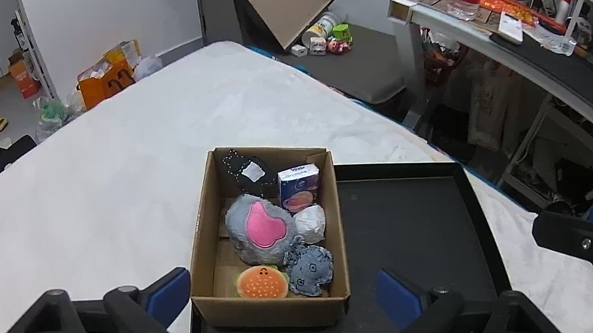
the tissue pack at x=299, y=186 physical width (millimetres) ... 51
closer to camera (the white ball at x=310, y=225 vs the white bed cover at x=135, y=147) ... white ball
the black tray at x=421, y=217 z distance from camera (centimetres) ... 45.6
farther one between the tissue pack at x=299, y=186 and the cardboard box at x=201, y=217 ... tissue pack
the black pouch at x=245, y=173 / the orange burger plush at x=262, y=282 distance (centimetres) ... 12.7
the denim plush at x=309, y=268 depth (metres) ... 0.360
